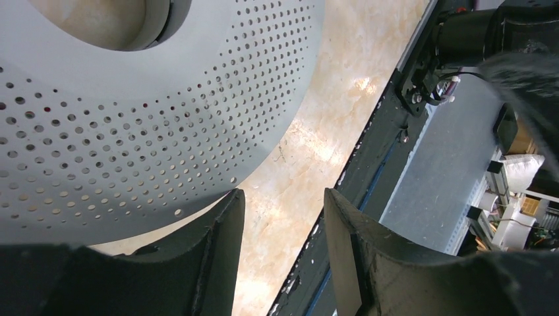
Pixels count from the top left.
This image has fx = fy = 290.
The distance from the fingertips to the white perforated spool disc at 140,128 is 0.075 meters.
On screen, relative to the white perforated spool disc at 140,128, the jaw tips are lower.
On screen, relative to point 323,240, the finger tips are higher.
